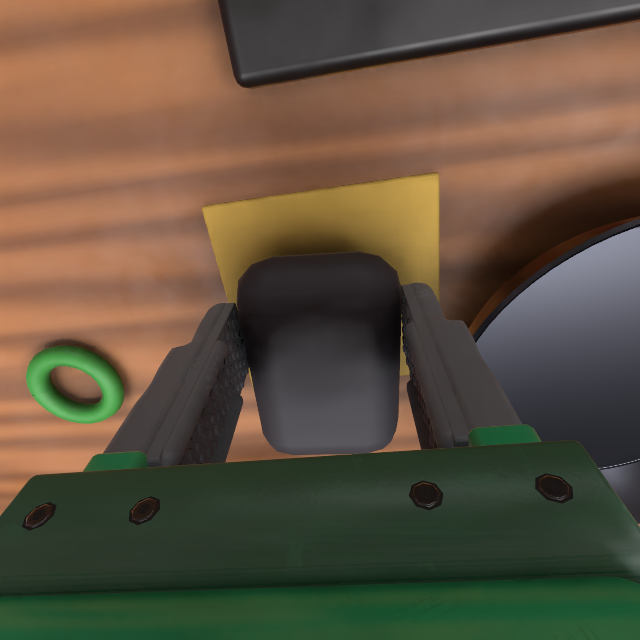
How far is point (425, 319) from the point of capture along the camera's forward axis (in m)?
0.119

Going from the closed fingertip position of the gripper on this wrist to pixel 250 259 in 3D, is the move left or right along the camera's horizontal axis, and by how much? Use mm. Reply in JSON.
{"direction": "left", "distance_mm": 29}

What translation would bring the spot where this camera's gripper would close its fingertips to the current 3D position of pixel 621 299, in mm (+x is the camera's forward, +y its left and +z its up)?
(8, -122, 10)

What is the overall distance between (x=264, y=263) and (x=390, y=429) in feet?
0.274

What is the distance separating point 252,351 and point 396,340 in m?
0.052

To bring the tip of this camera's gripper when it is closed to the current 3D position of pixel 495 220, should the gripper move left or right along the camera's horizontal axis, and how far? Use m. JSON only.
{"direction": "right", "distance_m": 0.067}

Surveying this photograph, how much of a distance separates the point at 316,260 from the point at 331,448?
78 mm

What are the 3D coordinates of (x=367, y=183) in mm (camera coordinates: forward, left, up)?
(145, -17, 50)

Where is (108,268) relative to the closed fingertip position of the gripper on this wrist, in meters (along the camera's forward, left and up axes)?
(0.014, 0.090, 0.024)

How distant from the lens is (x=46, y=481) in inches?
2.74

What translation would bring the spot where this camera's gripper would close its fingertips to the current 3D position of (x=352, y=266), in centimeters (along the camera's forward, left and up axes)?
(-2.4, -1.0, 2.0)

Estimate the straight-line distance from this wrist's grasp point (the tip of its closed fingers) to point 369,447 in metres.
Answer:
0.054

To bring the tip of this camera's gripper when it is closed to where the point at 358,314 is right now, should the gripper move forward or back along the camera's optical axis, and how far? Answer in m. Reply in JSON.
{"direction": "back", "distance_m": 0.024}

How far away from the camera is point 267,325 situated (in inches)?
5.24

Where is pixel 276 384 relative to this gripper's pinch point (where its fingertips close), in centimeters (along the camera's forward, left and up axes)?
(-0.8, 1.7, -2.2)

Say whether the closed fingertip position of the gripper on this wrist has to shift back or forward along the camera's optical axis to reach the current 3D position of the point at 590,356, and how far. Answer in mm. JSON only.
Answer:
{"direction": "forward", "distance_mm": 21}

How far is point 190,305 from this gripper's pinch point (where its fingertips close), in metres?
0.062

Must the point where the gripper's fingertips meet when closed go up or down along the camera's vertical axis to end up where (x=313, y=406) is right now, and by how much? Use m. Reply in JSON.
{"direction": "down", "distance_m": 0.031}

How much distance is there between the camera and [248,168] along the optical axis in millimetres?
146

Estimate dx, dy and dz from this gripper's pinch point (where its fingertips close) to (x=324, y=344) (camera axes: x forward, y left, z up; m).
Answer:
(-0.018, -0.001, -0.006)
